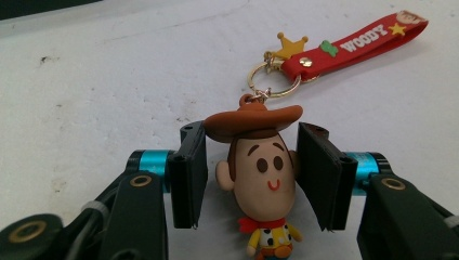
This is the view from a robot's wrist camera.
The Euclidean distance from the cowboy keychain seen at x=259, y=171 to the red strap seen at x=395, y=29 measures 14 cm.
The real-world width of the red strap seen at x=395, y=29 is close to 2 cm.
Between the cowboy keychain and the red strap seen at x=395, y=29, the one more in the foreground is the cowboy keychain.
